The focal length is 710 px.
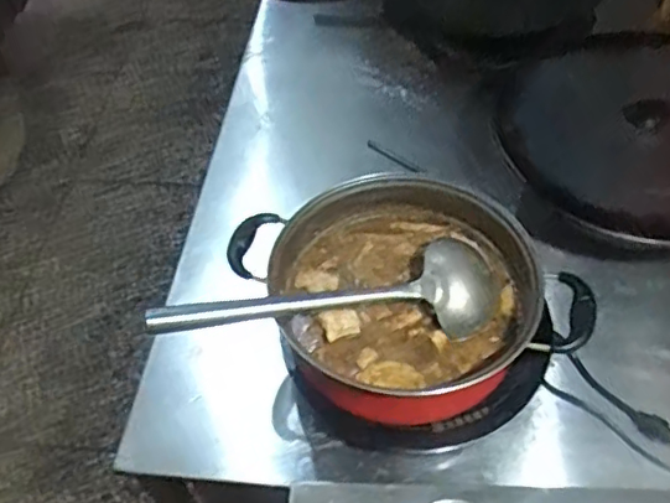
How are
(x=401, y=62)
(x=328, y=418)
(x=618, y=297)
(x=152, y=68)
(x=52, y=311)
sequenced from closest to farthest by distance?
1. (x=328, y=418)
2. (x=618, y=297)
3. (x=401, y=62)
4. (x=52, y=311)
5. (x=152, y=68)

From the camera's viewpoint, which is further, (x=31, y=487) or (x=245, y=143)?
(x=31, y=487)

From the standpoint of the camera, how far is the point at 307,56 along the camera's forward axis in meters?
1.185

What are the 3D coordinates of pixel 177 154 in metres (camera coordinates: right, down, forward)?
(-0.470, -0.291, 2.110)

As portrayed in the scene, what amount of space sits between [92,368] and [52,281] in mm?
314

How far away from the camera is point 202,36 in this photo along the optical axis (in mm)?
2479

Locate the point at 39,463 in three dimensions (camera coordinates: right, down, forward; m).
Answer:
(-0.643, 0.462, 1.535)

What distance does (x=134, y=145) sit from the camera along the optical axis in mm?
2138

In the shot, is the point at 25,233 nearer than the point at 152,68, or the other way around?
the point at 25,233

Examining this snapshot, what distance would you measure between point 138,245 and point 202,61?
816 mm

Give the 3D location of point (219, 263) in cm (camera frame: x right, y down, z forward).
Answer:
(-15.1, 1.5, 92.4)

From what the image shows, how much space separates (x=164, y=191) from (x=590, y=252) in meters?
1.435

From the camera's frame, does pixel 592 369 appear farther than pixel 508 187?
No

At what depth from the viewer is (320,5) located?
1.228m

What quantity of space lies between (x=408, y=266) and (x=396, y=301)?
0.161 feet

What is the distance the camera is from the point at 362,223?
0.773 m

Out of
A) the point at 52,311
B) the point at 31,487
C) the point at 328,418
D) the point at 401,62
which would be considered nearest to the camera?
the point at 328,418

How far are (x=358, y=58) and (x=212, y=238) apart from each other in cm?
42.8

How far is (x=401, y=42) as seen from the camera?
1155 mm

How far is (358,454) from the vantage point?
73.8 centimetres

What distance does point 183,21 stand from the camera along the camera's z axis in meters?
2.462

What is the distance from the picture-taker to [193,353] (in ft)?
2.673

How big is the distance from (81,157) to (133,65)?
43.1 centimetres
